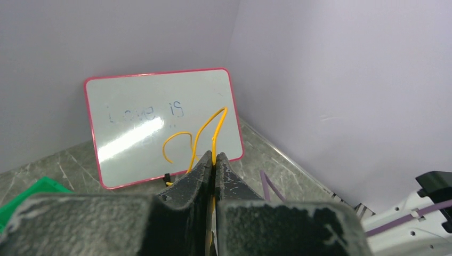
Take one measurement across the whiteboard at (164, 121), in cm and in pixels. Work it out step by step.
Real span ~ 41.6 cm
Endpoints: (92, 135), (236, 109)
Apparent span = sqrt((236 - 92)**2 + (135 - 109)**2) = 146 px
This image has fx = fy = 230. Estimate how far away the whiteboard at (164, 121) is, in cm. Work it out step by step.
Depth = focal length * real span / apparent span = 230 * 41.6 / 146 = 65.5 cm
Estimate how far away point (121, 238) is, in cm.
3.0
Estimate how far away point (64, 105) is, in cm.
59.5
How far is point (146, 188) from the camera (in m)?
0.64
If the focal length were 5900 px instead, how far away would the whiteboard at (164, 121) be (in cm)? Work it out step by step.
Depth = focal length * real span / apparent span = 5900 * 41.6 / 146 = 1681.1 cm
